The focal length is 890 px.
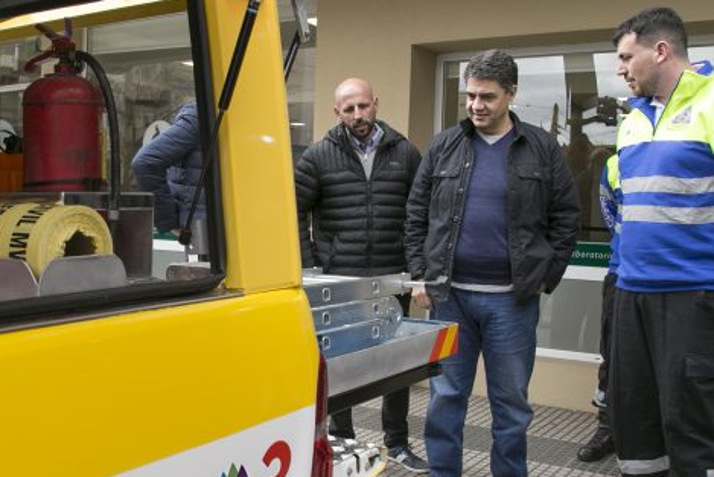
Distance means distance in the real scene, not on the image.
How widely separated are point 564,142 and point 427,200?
2.42 m

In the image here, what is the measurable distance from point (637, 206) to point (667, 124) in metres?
0.32

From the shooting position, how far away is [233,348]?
1680 millimetres

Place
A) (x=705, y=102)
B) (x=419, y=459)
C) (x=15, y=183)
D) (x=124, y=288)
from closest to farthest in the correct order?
1. (x=124, y=288)
2. (x=15, y=183)
3. (x=705, y=102)
4. (x=419, y=459)

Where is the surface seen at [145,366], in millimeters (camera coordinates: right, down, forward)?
(-356, 215, 1473)

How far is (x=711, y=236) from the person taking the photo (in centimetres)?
338

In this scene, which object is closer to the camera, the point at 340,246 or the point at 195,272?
the point at 195,272

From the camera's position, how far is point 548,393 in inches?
249

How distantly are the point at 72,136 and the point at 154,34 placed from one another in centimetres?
416

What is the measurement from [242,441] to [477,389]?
503cm

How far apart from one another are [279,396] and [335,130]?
306 cm

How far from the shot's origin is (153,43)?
5.87 m

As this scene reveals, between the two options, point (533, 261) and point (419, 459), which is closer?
point (533, 261)

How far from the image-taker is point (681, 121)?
11.3 feet

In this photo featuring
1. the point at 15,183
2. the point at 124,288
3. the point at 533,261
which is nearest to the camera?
the point at 124,288

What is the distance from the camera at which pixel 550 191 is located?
4.12 meters

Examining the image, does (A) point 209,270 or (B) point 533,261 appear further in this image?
(B) point 533,261

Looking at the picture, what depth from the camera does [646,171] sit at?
350 cm

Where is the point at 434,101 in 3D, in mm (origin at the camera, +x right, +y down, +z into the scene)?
(564, -1009, 6739)

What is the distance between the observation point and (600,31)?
5.94m

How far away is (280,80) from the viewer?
74.7 inches

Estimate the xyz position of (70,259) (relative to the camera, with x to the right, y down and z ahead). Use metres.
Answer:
(-0.50, 0.04, 1.53)

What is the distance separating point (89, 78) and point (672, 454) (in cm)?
257
